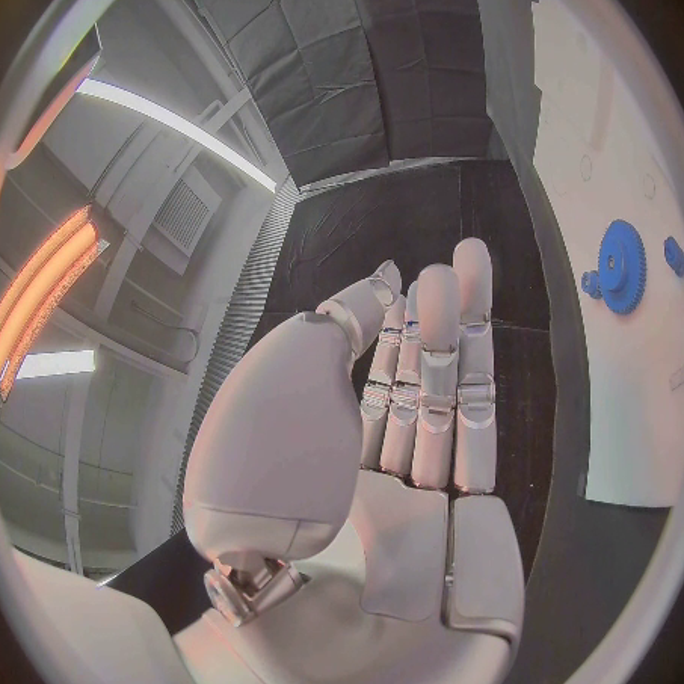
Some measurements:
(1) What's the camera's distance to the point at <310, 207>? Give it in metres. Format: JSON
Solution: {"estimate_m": 1.300}
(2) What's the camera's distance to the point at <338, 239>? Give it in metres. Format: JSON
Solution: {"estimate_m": 1.061}
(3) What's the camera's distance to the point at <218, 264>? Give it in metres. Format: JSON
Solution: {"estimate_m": 1.486}
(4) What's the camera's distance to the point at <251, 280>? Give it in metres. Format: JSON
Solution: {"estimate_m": 1.279}
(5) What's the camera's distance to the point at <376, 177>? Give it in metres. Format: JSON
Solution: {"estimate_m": 1.140}
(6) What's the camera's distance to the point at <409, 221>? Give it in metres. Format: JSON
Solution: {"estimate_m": 0.917}
